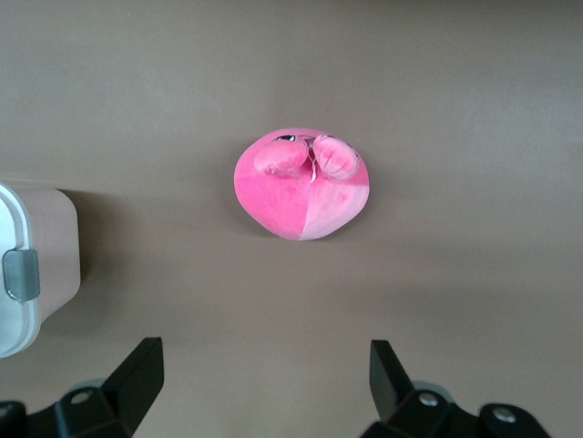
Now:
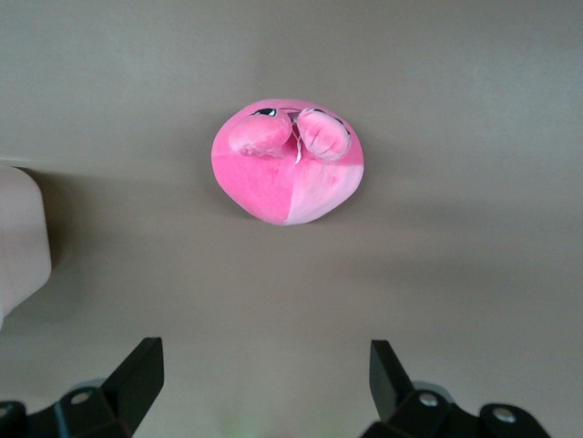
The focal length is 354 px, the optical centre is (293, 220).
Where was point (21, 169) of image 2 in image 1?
[60, 190]
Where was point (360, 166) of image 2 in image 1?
[366, 186]
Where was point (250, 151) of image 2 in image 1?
[273, 170]
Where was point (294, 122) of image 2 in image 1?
[310, 147]
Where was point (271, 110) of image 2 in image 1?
[291, 137]
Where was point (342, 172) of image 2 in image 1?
[350, 191]
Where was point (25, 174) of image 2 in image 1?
[63, 195]
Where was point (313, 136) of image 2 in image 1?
[327, 157]
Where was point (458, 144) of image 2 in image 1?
[454, 169]
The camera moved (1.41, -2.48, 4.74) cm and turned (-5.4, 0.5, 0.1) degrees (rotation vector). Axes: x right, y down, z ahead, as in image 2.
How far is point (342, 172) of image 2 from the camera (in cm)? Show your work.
Match in image 1: (350, 191)
Lens distortion: small
Without the rotation = (350, 191) rotated by (5.4, -0.5, -0.1) degrees = (347, 157)
Disparity in y = 157 - 172 = -15 px
Pixels from centre = 157 - 220 = -63 px
Depth = (focal length * move down - pixels from centre * move ahead) / disparity = (354 * (-2.48) - (-63) * 4.74) / (-15) = (-877.92 - (-298.62)) / (-15) = -579.3 / (-15) = 38.6 cm
